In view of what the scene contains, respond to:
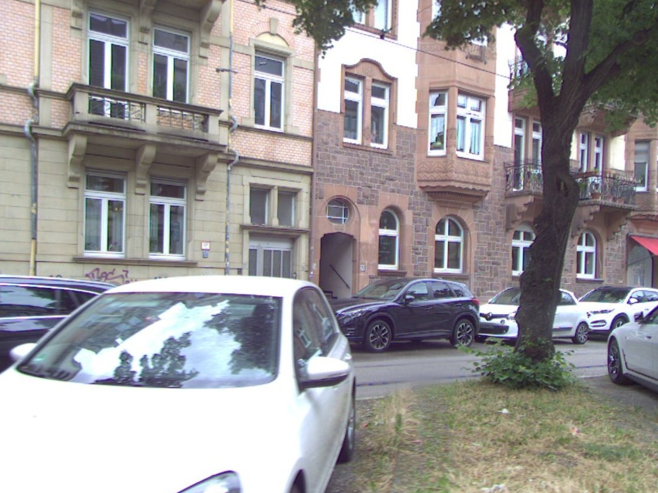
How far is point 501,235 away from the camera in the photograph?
22.3 m

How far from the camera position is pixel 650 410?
6.55 m

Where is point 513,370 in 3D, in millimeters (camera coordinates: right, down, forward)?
(2296, 1504, 7485)

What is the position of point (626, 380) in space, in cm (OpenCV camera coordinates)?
(447, 196, 916)

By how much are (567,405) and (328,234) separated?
44.6ft

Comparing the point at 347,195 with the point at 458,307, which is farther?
the point at 347,195

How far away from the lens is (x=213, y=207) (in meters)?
15.4

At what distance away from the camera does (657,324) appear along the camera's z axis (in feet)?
25.8

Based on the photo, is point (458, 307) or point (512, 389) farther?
point (458, 307)

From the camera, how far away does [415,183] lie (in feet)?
65.1

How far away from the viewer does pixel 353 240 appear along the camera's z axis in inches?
723

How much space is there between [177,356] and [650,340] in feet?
21.2

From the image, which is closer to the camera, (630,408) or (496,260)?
(630,408)

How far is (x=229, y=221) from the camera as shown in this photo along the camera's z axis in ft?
52.0

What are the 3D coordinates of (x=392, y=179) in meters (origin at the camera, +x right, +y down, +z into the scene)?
(2.00, -2.06, 19.28)

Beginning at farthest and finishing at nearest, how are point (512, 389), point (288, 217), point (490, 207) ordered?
point (490, 207) > point (288, 217) > point (512, 389)

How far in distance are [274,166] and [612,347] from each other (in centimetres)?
1006

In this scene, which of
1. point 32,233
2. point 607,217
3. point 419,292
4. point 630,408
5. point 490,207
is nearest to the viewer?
point 630,408

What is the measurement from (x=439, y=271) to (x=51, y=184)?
1271 centimetres

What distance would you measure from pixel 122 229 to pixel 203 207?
7.19 ft

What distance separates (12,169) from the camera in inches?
502

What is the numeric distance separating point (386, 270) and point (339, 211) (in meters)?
2.44

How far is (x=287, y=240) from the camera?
17.1 m
